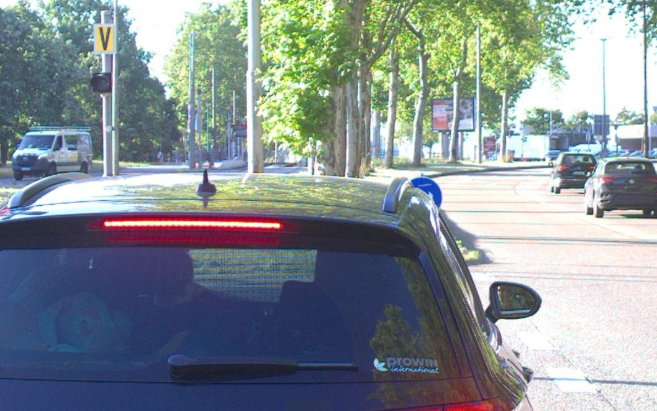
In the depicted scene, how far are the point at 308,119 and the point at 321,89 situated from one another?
0.65 metres

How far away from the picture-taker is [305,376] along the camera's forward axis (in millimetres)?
4778

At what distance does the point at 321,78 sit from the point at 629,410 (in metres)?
28.3

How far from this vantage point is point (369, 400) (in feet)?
15.7

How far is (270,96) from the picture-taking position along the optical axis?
42.8 meters

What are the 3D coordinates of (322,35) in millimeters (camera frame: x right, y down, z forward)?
(-115, -3269, 41285)

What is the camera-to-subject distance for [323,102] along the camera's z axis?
40657 mm

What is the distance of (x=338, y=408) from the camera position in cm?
477

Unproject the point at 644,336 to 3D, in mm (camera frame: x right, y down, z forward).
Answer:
(2676, 1100, 17948)

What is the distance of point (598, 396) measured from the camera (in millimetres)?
13402

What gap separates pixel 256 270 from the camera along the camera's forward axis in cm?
504

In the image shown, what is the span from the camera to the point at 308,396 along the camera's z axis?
15.7 feet

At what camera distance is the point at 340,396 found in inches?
188

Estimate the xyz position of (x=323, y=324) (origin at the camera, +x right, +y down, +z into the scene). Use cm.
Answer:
(-1, 27, 483)
